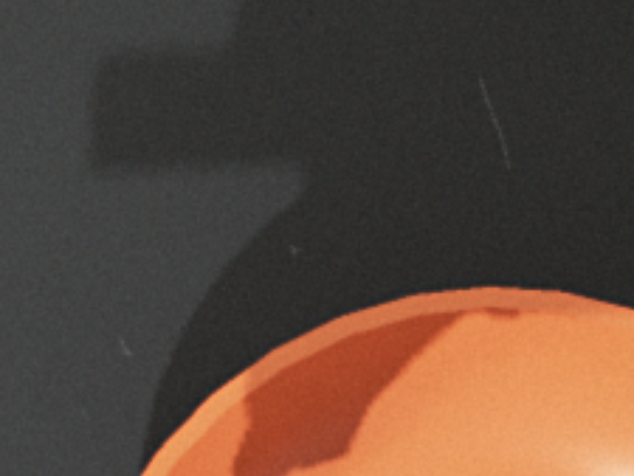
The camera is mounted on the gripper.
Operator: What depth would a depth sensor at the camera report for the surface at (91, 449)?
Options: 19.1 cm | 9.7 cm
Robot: 19.1 cm
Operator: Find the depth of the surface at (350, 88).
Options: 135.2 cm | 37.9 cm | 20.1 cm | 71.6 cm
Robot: 20.1 cm
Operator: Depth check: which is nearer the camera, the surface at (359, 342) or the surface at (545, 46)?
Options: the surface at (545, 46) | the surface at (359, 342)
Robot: the surface at (359, 342)
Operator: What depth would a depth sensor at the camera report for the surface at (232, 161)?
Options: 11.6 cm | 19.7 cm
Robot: 19.7 cm
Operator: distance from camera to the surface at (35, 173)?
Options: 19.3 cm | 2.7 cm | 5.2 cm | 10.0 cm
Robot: 19.3 cm
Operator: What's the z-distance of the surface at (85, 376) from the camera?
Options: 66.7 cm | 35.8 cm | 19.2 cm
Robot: 19.2 cm
